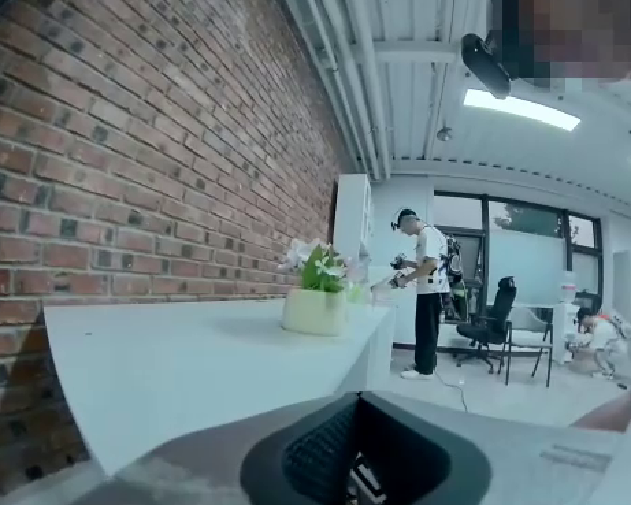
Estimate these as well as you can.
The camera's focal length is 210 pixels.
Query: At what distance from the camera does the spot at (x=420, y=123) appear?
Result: In this image, the depth of the spot at (x=420, y=123) is roughly 2169 mm.
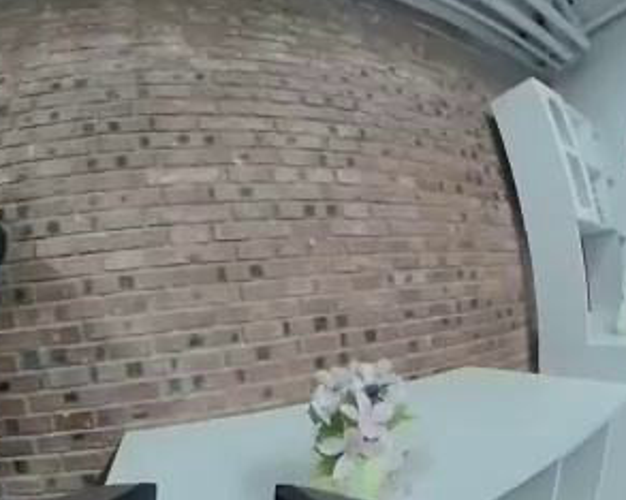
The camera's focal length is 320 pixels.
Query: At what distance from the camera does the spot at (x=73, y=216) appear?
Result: In this image, the depth of the spot at (x=73, y=216) is roughly 691 mm.
